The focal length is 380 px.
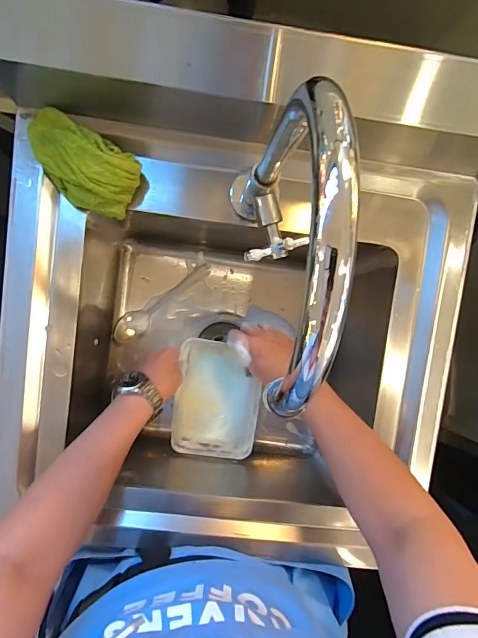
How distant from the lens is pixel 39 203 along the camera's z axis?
405 mm

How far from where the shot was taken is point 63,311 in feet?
1.364

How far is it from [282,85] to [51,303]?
0.360 m

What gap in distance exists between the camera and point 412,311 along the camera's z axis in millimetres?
451

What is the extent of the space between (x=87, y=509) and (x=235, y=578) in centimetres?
15.2

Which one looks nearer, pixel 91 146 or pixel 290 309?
pixel 91 146

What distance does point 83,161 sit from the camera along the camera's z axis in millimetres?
377

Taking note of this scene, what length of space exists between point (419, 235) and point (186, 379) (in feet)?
1.213

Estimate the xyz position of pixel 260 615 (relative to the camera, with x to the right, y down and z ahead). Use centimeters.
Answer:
(1.6, 24.1, 29.4)

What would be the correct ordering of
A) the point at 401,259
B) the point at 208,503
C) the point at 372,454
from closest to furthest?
the point at 372,454 → the point at 401,259 → the point at 208,503

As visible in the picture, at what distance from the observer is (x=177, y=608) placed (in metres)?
0.285

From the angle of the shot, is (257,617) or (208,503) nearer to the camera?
(257,617)

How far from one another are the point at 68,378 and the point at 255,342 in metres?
0.235

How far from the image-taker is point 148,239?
2.007 feet

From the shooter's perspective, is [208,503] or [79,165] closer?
[79,165]

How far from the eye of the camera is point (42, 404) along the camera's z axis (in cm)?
41.3

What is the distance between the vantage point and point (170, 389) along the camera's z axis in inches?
18.48

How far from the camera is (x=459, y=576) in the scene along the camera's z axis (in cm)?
27.2

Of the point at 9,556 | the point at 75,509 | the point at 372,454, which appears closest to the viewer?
the point at 9,556

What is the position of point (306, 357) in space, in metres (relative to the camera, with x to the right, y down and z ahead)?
(0.028, 0.018, 0.163)

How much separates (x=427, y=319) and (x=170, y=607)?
386mm

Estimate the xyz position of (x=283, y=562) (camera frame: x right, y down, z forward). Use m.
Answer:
(0.050, 0.284, 0.426)

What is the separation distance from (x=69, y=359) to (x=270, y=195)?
27.5 centimetres
